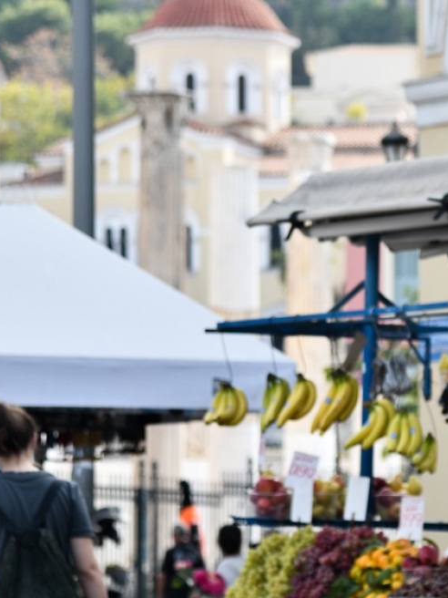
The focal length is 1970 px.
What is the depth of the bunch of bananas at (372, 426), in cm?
1024.2
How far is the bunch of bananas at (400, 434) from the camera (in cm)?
1026.6
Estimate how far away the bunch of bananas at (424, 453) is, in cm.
1044.5
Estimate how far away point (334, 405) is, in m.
10.625
